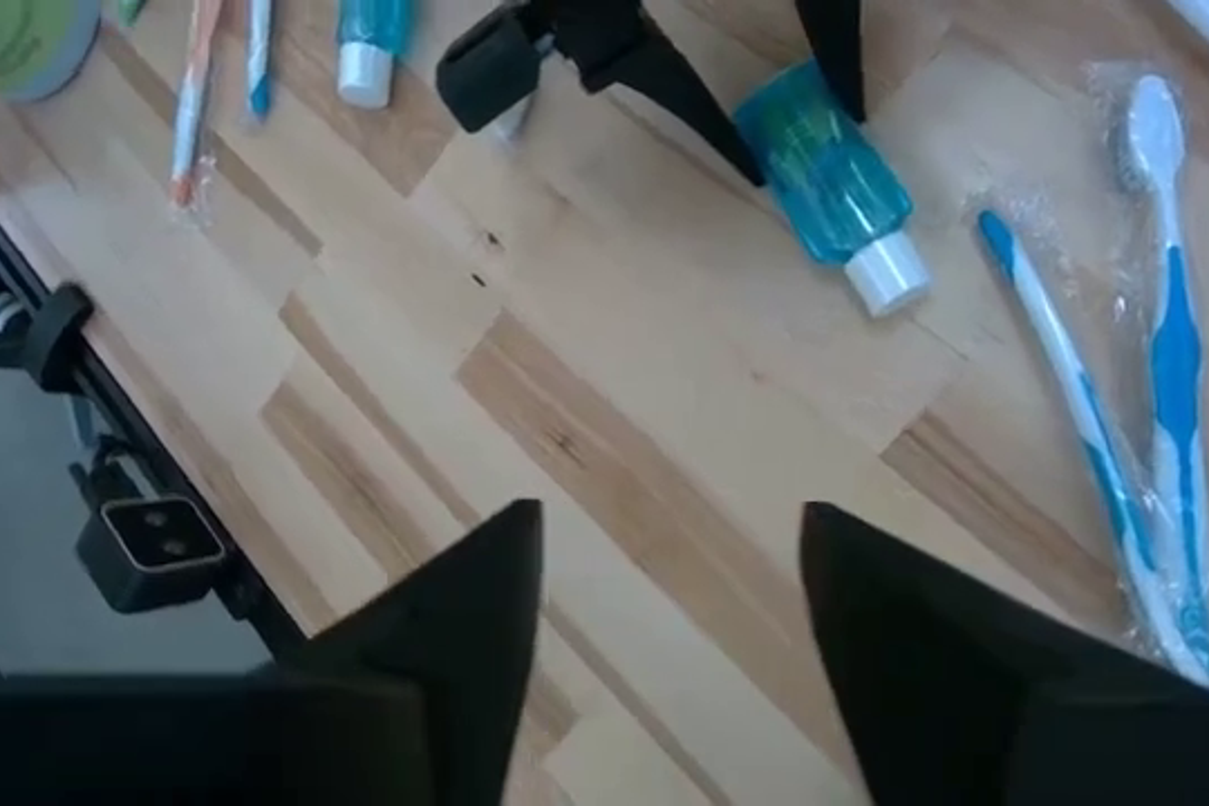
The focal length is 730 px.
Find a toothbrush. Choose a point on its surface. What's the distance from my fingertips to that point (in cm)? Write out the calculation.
Where the fingertips would meet: at (674, 529), depth ≈ 10.9 cm
Toothbrush: at (1151, 122), depth ≈ 21.5 cm
Ahead = object depth - fingertip depth = 21.5 - 10.9 = 10.6 cm
Right of the fingertips ≈ 15.3 cm
Down from the fingertips ≈ -10.3 cm
Straight-line distance = √(ahead² + right² + down²) = √(10.6² + 15.3² + (-10.3)²) = 21.3 cm
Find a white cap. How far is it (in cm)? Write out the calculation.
Pixel: (887, 276)
Edge pixels: (859, 292), (919, 256)
Apparent span = √((919 - 859)² + (292 - 256)²) = 70 px
True span ≈ 2.2 cm
Distance = focal length × true span / apparent span = 730 × 2.2 / 70 = 22.9 cm
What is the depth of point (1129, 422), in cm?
22.1
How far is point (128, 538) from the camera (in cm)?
31.7
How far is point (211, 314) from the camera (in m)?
0.374
